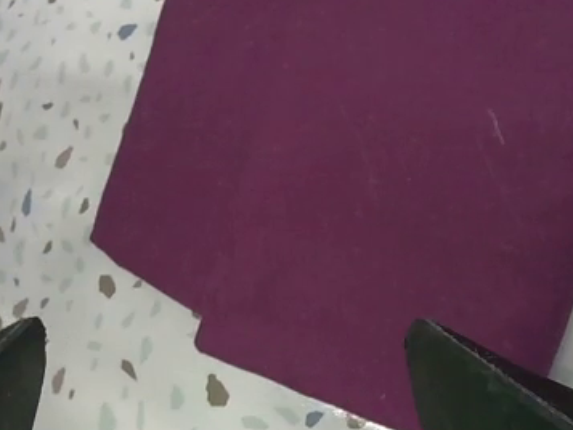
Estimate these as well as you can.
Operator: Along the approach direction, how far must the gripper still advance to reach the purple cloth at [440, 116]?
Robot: 14.4 cm
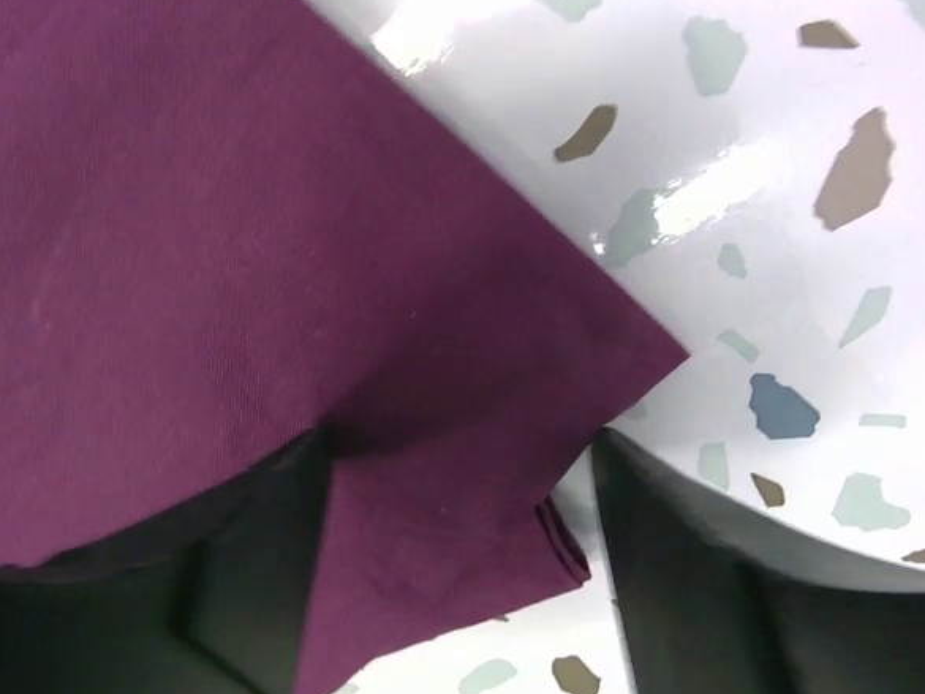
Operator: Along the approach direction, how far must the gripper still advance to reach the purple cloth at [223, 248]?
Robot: 2.1 cm
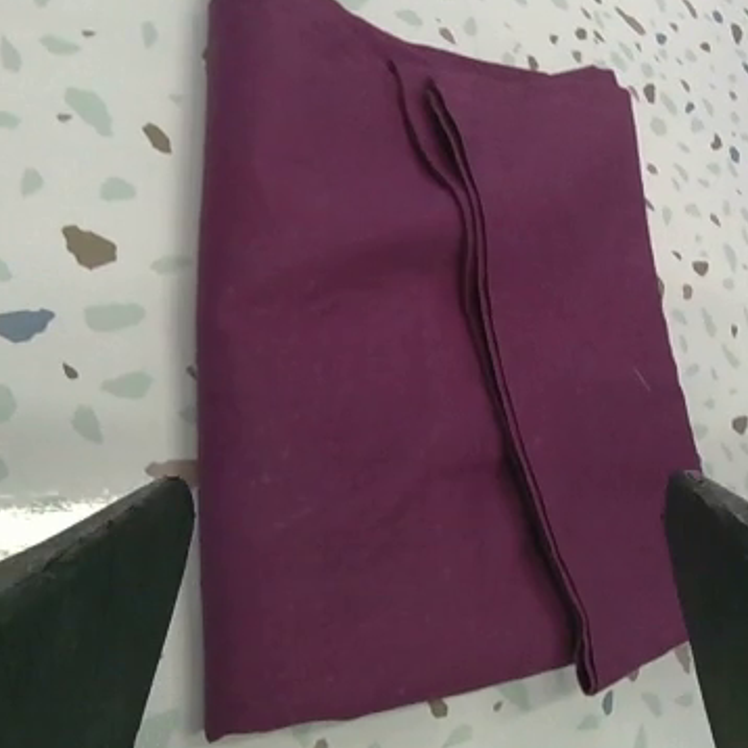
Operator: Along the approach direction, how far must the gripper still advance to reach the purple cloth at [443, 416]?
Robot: 12.5 cm
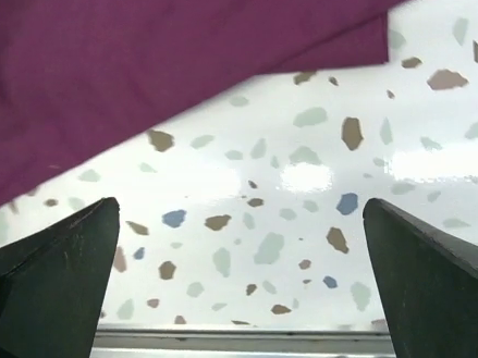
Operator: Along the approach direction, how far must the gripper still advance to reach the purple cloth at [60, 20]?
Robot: 17.6 cm
